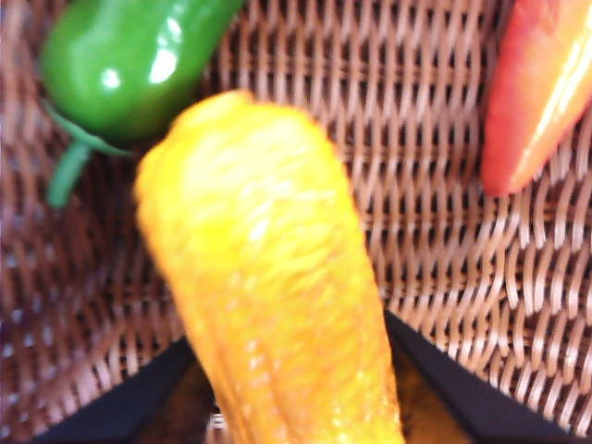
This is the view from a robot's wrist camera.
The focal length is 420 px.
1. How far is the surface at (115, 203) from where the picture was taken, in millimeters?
It's roughly 123 millimeters from the lens.
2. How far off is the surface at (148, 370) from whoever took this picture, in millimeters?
That's 89 millimeters.
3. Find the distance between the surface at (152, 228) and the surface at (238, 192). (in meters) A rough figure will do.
Around 0.02 meters, point to point.
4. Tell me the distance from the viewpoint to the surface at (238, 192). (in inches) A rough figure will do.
3 inches or so.
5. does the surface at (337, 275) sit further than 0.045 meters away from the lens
Yes.
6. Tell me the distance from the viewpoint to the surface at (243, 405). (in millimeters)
Approximately 81 millimeters.
